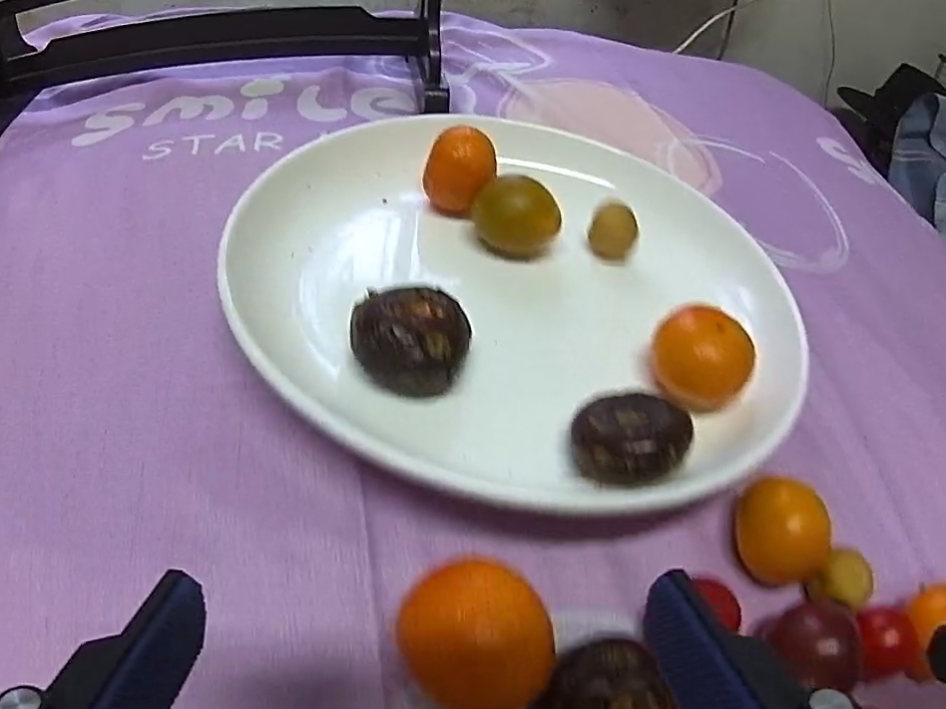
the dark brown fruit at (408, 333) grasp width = 4.2cm
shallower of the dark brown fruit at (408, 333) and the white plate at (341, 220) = The dark brown fruit
